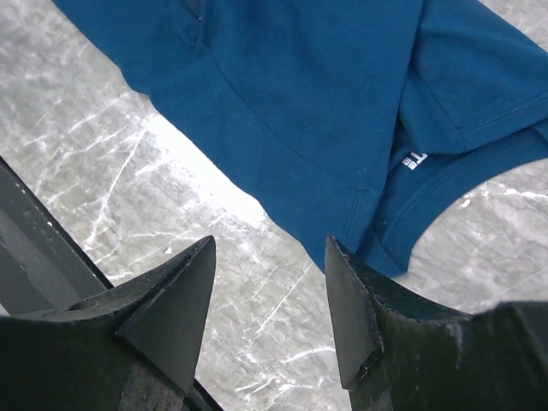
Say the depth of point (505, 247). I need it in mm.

249 mm

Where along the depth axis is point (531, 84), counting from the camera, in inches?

8.9 in

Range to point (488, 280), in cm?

25.2 cm

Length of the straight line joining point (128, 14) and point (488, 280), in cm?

39.8 cm

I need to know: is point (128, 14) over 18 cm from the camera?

yes

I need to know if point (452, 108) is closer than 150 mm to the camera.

no

